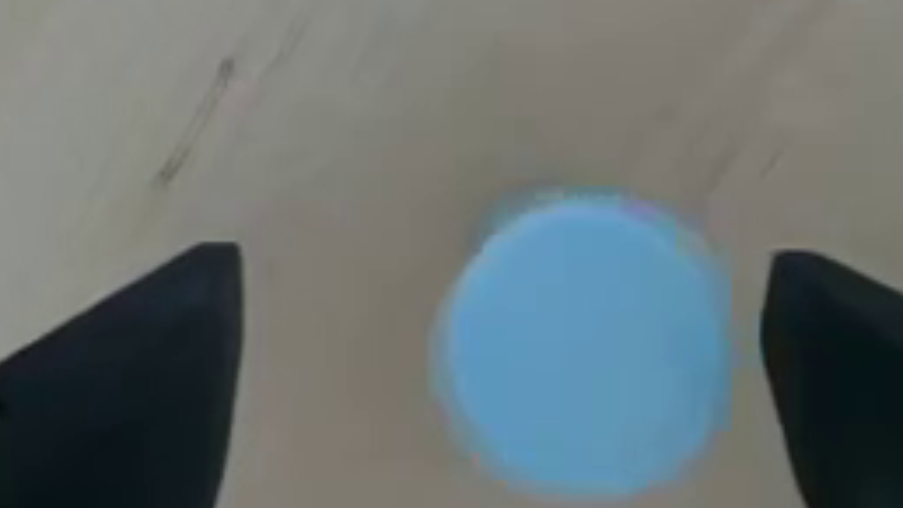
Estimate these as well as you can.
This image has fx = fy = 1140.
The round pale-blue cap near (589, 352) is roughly 2.6 centimeters across.
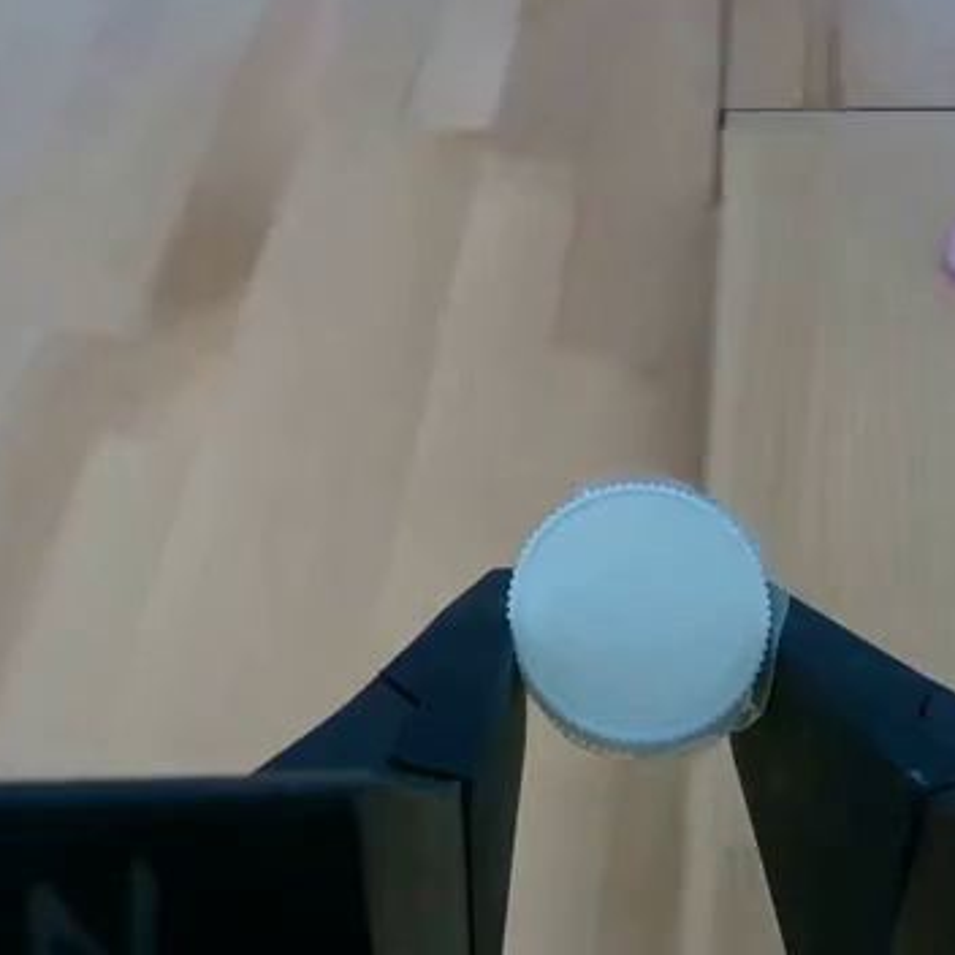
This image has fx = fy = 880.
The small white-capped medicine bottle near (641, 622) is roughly 2.8 centimeters across.
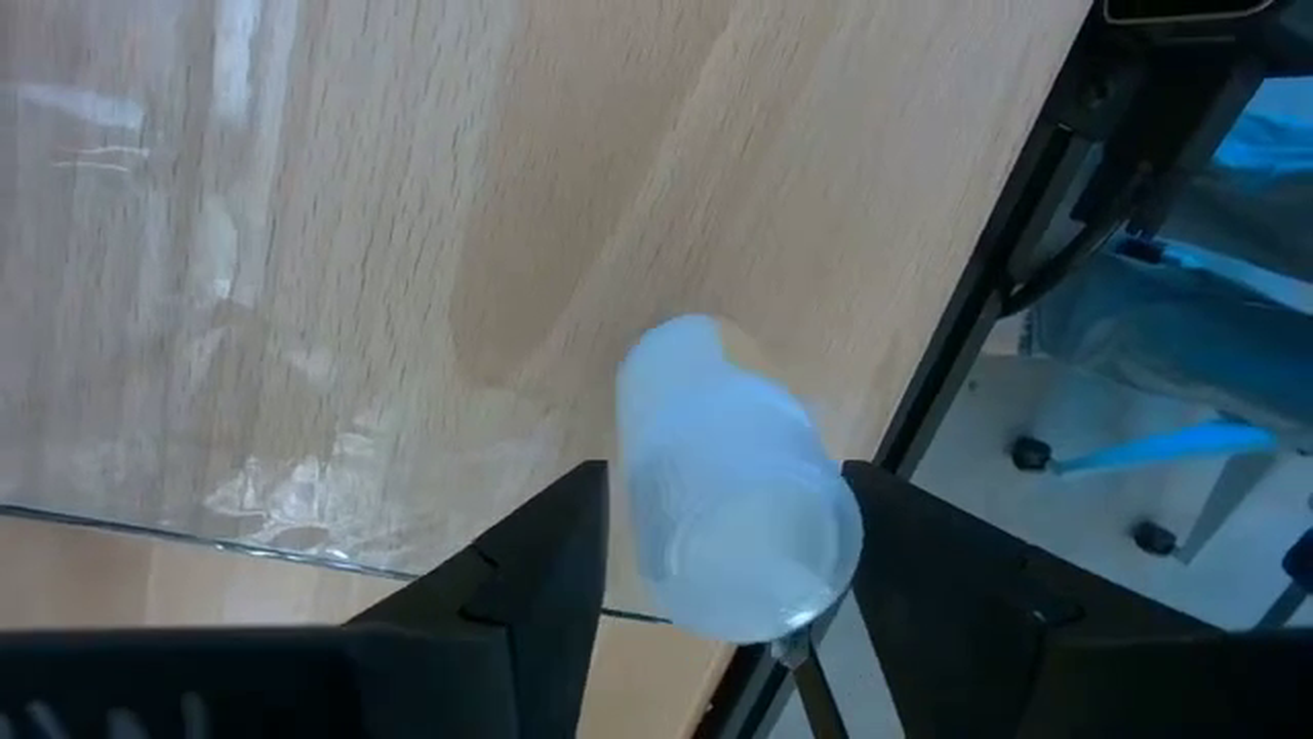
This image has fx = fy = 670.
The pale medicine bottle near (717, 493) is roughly 3.3 centimeters across.
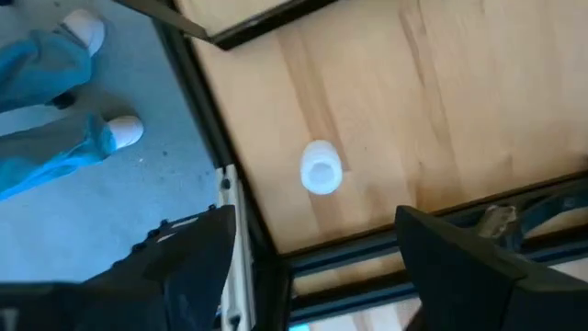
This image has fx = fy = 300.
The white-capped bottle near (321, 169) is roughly 3.2 centimeters across.
